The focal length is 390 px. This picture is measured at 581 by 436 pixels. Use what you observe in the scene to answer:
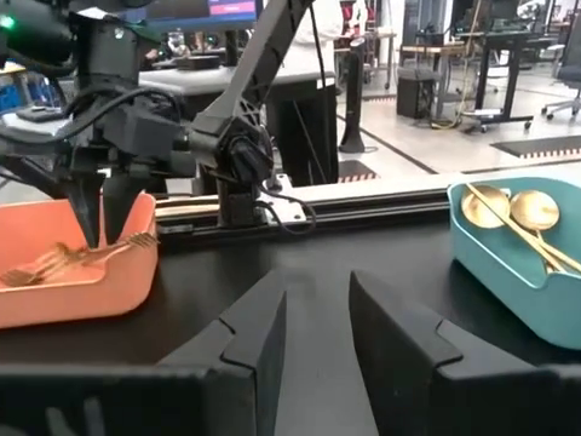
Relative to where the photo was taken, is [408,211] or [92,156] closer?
[92,156]

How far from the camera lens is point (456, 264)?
1.481ft

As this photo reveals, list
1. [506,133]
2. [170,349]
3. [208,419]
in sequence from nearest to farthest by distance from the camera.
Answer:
[208,419]
[170,349]
[506,133]

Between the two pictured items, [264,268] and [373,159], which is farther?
[373,159]

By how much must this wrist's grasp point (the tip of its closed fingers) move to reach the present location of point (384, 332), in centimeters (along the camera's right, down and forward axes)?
(1.1, 0.4, -3.0)

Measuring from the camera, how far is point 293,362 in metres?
0.325

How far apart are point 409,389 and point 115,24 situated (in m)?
0.395

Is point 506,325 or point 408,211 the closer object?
point 506,325

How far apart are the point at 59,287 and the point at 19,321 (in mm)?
60

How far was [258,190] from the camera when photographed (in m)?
0.523

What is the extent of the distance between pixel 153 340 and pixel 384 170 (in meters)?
3.005

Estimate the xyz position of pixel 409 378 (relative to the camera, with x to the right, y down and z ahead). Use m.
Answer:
(0.021, 0.028, 0.068)

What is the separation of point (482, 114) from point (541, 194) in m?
4.372

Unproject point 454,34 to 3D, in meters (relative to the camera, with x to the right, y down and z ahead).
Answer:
(1.858, -2.081, 4.463)

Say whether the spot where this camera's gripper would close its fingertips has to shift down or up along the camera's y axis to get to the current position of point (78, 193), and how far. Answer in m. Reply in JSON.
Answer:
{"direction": "up", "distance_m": 0.042}

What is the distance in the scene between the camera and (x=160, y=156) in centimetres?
34.3

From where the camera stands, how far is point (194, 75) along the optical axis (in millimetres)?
1005

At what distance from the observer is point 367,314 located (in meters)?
0.089

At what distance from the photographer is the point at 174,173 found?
1.321 feet

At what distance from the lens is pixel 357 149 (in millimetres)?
3745

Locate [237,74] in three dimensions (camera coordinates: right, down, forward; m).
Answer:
(-0.064, -0.174, 0.475)

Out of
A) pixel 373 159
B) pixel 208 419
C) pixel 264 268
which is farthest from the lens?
pixel 373 159

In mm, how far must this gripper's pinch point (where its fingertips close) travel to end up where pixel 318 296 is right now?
305

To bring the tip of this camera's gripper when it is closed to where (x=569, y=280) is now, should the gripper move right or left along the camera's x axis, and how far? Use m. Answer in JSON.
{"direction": "right", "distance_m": 0.202}

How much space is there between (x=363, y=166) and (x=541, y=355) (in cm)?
302.6

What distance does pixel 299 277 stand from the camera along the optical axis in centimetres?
43.8

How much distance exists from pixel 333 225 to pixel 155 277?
0.779 ft
